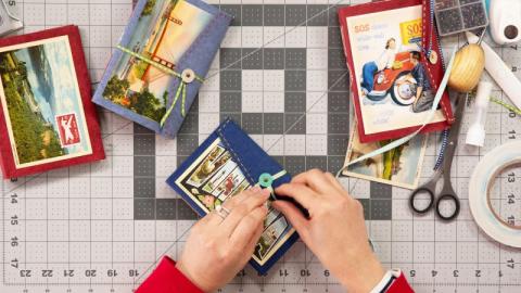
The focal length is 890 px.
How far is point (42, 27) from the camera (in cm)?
103.4
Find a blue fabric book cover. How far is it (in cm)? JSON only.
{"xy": [231, 178], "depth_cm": 103.5}
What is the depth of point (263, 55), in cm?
104.1
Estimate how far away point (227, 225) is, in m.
0.977
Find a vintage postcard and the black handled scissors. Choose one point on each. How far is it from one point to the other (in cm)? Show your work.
Vintage postcard: pixel (225, 186), depth: about 103.4 cm
Black handled scissors: pixel (444, 173), depth: about 104.0 cm
Gap across the image: about 25.5 cm
Depth gap = 104.0 - 103.4 = 0.6 cm
Distance = sqrt(gap across the image^2 + depth gap^2) = sqrt(25.5^2 + 0.6^2) = 25.5 cm
